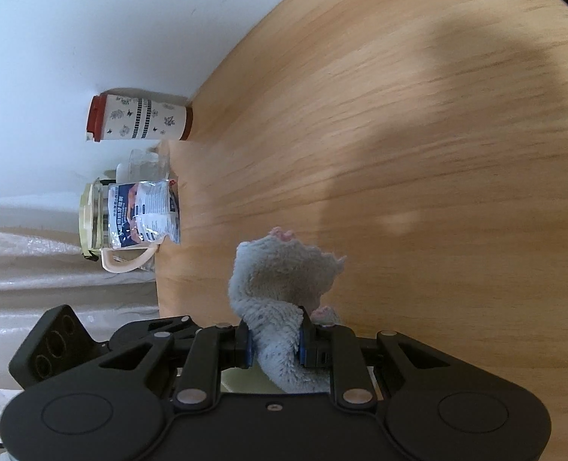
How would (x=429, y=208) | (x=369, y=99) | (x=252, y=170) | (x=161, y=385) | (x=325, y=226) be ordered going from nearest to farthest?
(x=161, y=385)
(x=429, y=208)
(x=369, y=99)
(x=325, y=226)
(x=252, y=170)

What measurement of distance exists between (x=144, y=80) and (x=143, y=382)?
47.1cm

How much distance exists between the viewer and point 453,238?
116 millimetres

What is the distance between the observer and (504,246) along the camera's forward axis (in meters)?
0.10

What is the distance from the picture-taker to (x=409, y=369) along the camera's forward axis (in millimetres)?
63

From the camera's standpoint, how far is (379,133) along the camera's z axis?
150 millimetres

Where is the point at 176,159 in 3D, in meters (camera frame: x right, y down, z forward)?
(-0.211, -0.143, 0.516)

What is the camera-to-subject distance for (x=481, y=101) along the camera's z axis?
9.8 centimetres

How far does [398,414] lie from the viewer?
0.147ft

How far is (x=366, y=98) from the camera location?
155 millimetres

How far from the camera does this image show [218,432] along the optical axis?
42 mm

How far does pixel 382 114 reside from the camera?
0.483ft

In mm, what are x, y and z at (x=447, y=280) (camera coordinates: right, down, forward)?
(79, 23, 118)

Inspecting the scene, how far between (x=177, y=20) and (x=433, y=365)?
40.3 cm

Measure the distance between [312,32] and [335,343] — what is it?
22.8 centimetres

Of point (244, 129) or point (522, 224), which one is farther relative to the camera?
point (244, 129)

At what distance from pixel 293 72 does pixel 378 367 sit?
0.23 metres

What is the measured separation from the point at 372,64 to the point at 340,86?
0.098ft

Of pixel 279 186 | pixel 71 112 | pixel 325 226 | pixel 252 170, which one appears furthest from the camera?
pixel 71 112

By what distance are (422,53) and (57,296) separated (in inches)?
46.14

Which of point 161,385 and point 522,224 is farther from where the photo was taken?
point 522,224

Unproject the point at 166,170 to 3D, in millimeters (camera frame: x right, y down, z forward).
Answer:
(-230, -123, 515)

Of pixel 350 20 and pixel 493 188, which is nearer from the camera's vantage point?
pixel 493 188
